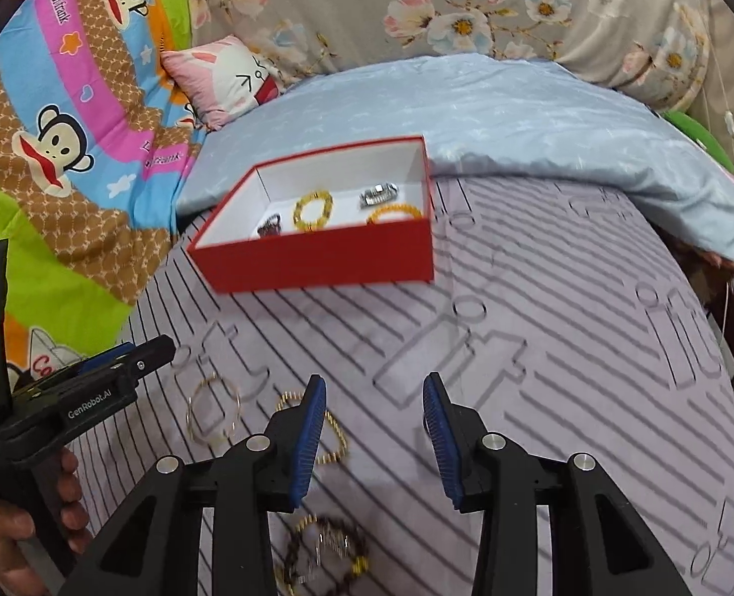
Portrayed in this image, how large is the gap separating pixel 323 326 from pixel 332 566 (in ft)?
0.594

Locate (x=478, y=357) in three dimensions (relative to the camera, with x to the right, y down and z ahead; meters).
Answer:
(0.079, 0.041, 0.207)

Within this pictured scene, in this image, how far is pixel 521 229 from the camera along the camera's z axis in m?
0.284

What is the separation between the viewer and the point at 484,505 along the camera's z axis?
6.3 centimetres

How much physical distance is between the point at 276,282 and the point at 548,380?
9.61 inches

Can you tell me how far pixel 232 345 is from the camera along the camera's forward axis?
260mm

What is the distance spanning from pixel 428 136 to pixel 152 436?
48.4 centimetres

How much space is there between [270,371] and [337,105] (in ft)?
2.087

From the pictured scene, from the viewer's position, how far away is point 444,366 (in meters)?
0.208

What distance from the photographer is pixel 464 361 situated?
0.681 ft

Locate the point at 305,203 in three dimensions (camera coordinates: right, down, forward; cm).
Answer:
(-8.0, -12.4, 39.3)

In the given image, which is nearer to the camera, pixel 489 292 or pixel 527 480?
pixel 527 480

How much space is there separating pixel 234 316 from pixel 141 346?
0.414 feet

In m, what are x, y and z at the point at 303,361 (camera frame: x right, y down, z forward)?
(-0.049, 0.049, 0.234)

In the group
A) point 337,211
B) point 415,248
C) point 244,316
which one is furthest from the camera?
point 337,211

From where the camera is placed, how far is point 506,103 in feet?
1.625

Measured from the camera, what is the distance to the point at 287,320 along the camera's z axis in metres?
0.266

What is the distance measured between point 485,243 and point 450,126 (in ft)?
0.827

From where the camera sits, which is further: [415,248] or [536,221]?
[536,221]

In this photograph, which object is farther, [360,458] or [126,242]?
[126,242]

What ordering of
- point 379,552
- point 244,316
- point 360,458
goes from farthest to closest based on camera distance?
point 244,316, point 360,458, point 379,552

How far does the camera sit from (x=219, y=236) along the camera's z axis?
317 millimetres

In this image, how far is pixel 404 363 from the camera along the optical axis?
216 millimetres
